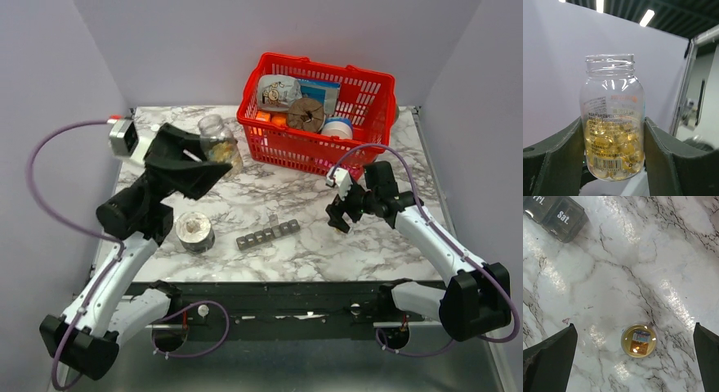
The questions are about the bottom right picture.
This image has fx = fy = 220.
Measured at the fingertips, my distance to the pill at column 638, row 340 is 8.4 cm.
